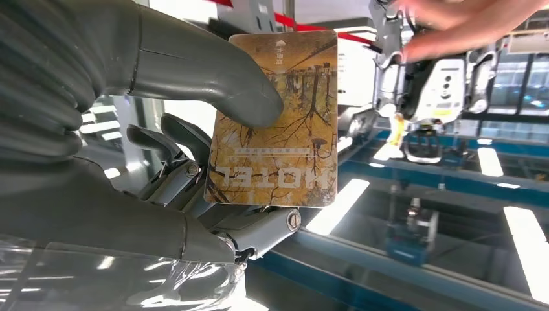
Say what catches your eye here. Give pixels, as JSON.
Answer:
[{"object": "key card", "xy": [291, 139]}]

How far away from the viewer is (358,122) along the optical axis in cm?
551.4

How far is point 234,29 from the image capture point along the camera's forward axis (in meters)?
1.21
